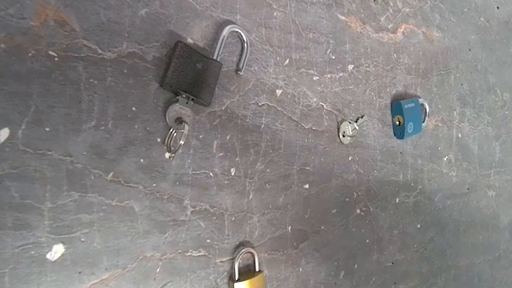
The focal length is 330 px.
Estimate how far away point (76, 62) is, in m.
0.175
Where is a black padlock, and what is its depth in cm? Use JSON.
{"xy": [192, 78], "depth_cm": 20.3}
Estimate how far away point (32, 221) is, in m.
0.163
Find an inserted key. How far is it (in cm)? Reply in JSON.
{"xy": [177, 114], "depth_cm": 20.4}
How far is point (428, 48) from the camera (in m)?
0.397
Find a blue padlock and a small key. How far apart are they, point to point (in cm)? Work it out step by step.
Blue padlock: pixel (407, 118), depth ≈ 34.0 cm
Small key: pixel (348, 130), depth ≈ 30.3 cm
Difference across the image ≈ 7.0 cm
Depth difference = 34.0 − 30.3 = 3.7 cm
Distance = √(difference across the image² + depth difference²) = √(7.0² + 3.7²) = 7.9 cm
